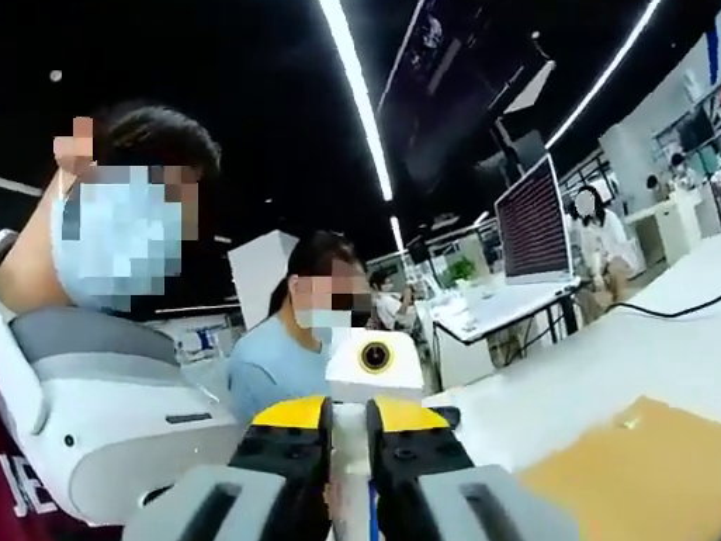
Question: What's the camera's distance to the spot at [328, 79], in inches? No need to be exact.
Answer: 89

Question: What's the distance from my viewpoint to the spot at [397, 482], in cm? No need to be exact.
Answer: 6

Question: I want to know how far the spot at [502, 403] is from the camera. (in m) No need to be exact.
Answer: 0.39

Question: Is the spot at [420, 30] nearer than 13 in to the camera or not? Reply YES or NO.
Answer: NO

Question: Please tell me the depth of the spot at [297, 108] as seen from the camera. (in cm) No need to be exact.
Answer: 254

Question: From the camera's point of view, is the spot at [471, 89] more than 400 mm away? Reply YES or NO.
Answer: YES

